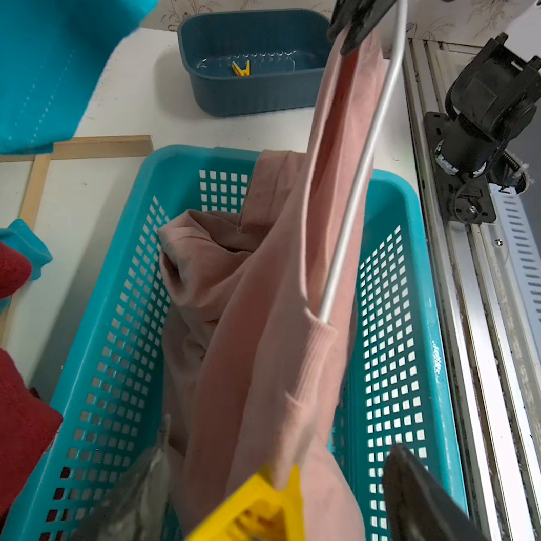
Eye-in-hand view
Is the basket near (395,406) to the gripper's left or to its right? Right
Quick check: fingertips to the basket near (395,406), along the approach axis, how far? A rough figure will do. Approx. 14cm
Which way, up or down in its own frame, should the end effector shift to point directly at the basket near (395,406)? Down
